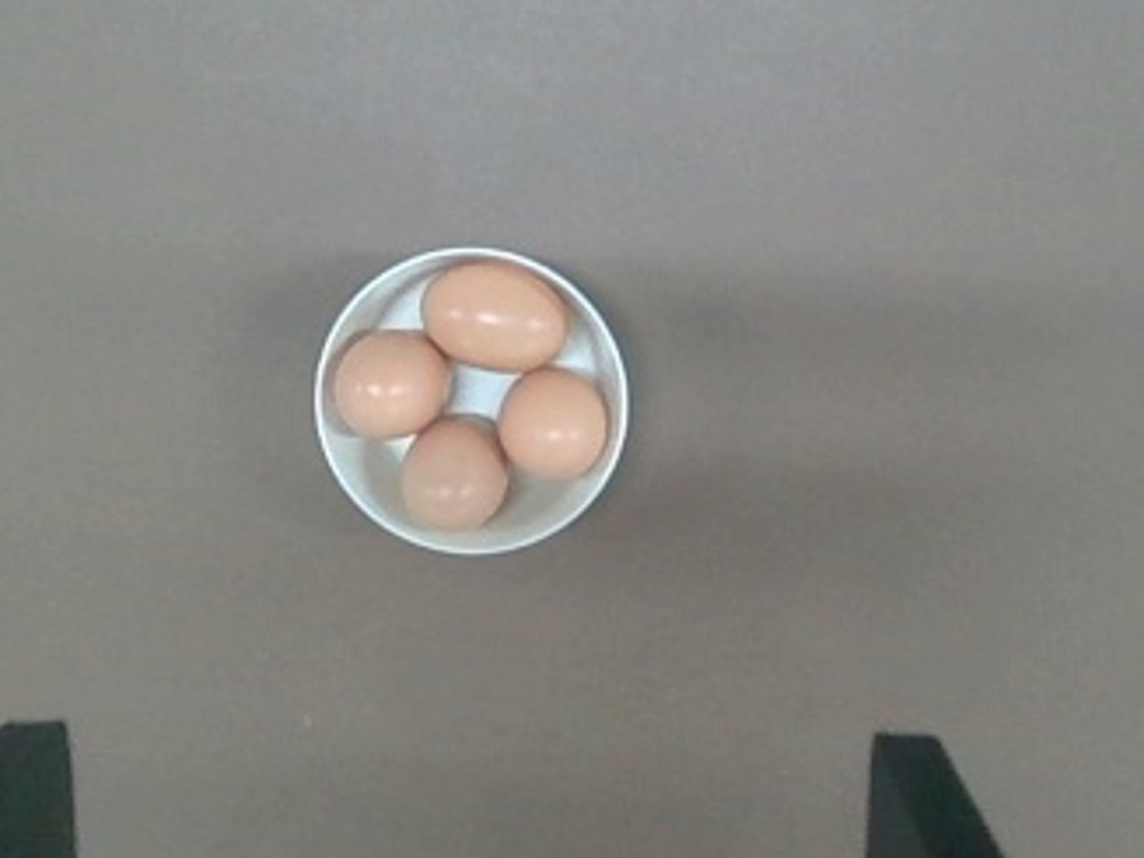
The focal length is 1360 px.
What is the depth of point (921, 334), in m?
0.553
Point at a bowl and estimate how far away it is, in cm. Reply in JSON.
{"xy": [572, 495], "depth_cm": 52.4}
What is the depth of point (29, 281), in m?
0.560
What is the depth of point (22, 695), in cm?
58.4
